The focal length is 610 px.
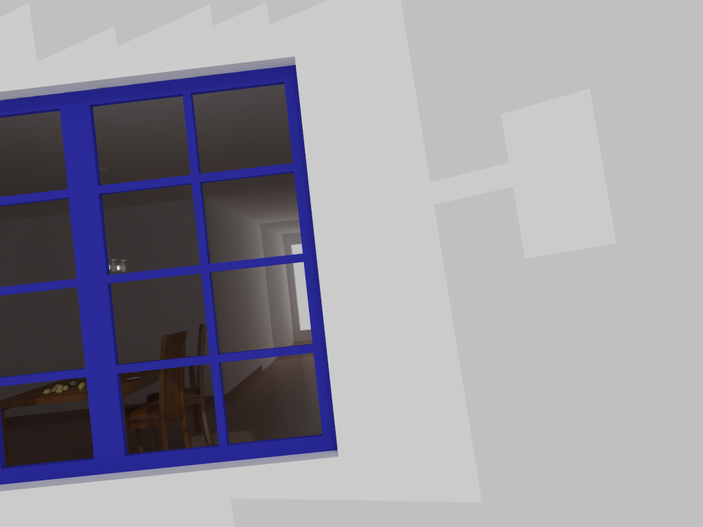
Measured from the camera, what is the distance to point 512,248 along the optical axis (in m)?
2.14

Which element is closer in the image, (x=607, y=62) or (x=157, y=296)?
(x=607, y=62)

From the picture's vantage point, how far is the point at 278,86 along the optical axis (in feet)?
11.8

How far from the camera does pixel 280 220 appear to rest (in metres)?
11.0

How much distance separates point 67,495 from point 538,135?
2.10 m

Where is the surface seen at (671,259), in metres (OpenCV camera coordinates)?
(1.12, -0.01, 2.12)

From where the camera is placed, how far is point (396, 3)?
7.12 feet

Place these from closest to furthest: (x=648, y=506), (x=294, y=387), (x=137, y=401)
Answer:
(x=648, y=506)
(x=137, y=401)
(x=294, y=387)

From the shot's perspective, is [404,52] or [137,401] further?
[137,401]

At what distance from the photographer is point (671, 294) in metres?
2.12

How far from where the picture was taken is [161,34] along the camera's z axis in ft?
7.19

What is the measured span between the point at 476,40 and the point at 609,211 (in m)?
0.76

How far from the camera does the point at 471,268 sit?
2.14 metres

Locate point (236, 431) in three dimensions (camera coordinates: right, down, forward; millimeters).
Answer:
(-1094, 1596, 5790)

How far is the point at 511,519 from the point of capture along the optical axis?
212cm

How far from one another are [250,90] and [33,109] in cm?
151

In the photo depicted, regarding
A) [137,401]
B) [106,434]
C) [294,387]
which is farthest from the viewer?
[294,387]

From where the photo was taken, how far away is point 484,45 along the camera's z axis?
2.16m

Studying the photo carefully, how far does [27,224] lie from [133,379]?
391 centimetres

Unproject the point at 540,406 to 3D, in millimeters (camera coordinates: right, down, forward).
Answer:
(660, 500, 2125)

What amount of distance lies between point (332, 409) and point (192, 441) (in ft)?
12.4

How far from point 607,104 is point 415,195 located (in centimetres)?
75
